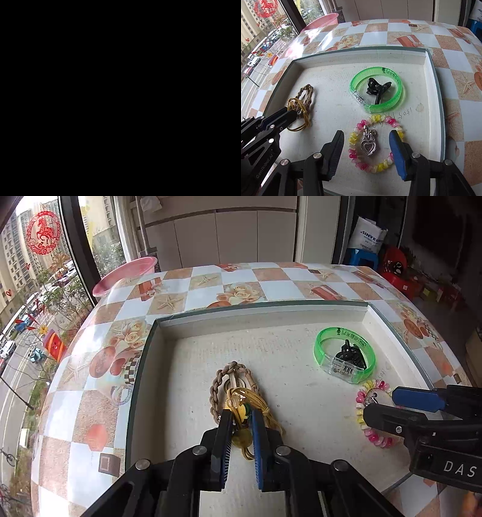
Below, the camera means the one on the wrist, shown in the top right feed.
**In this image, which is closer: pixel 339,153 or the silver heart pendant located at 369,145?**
Between pixel 339,153 and the silver heart pendant located at 369,145, the one closer to the camera is pixel 339,153.

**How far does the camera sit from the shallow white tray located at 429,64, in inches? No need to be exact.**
The camera sees the shallow white tray located at 429,64 at a depth of 6 in.

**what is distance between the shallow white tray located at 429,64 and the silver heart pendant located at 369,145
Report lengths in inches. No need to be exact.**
The silver heart pendant located at 369,145 lies at a distance from the shallow white tray located at 429,64 of about 6 in.

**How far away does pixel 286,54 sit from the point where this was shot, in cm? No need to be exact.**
Pixel 286,54 is at a depth of 34 cm.

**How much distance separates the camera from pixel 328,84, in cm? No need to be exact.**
The range from the camera to pixel 328,84 is 20 cm.

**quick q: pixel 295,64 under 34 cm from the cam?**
Yes.

